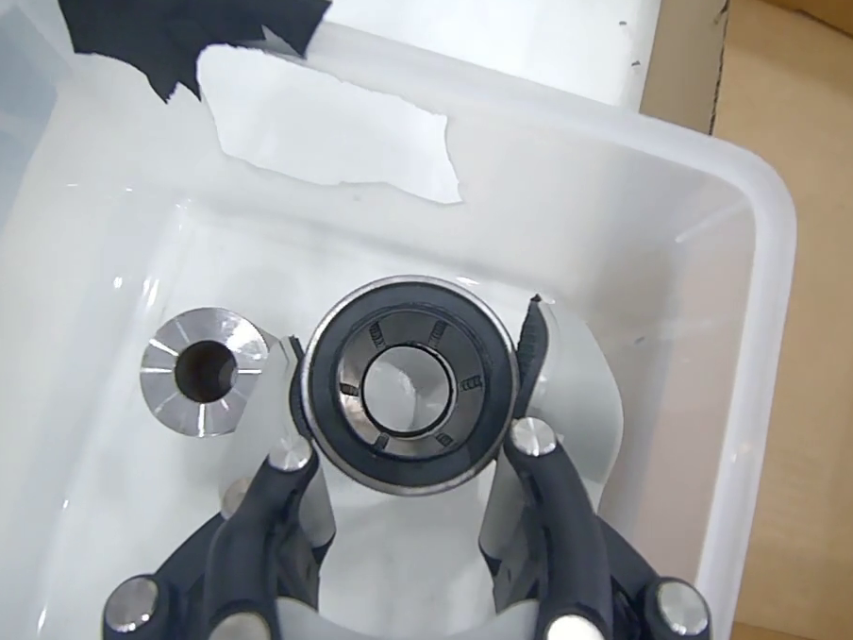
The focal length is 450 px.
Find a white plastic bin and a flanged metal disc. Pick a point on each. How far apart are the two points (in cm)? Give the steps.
White plastic bin: pixel (42, 212), depth ≈ 13.1 cm
Flanged metal disc: pixel (202, 362), depth ≈ 13.6 cm
Difference in the image plane ≈ 6.5 cm
Depth difference = 13.6 - 13.1 = 0.5 cm
Total distance = sqrt(difference in the image plane^2 + depth difference^2) = sqrt(6.5^2 + 0.5^2) = 6.5 cm
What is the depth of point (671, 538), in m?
0.100
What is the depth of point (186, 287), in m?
0.184
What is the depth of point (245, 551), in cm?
7.0
